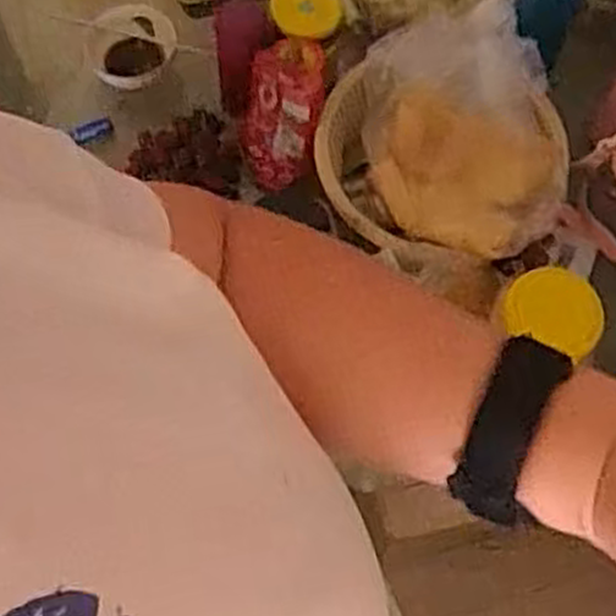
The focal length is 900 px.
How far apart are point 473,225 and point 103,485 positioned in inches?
32.53

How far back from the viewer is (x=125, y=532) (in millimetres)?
227

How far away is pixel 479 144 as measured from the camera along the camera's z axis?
0.979 meters

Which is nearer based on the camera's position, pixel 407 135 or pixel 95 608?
pixel 95 608

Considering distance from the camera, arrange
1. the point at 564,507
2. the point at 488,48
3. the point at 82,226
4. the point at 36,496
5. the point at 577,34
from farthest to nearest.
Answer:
the point at 577,34, the point at 488,48, the point at 564,507, the point at 82,226, the point at 36,496

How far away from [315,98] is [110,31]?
0.315m

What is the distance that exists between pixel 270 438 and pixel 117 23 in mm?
989

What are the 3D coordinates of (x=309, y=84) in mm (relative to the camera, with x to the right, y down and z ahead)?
(2, -251, 998)

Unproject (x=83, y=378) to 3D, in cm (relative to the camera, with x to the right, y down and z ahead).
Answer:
(-5.7, 1.8, 23.5)

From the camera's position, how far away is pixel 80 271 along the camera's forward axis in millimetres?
245

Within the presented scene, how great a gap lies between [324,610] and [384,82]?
812 millimetres

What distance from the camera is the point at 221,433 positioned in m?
0.264

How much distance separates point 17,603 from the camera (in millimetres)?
203

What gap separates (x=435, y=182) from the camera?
101.5 cm

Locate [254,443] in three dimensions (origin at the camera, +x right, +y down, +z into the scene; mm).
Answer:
(-16, 40, 274)

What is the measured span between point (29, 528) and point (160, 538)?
36mm

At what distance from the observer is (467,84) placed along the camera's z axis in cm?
96.1

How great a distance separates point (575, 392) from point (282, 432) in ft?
0.385

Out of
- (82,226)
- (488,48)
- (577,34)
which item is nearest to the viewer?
(82,226)

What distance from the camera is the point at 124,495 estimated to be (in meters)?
0.230

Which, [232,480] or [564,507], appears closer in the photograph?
[232,480]

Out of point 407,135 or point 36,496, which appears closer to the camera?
point 36,496

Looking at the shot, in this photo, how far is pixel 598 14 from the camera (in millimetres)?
1138
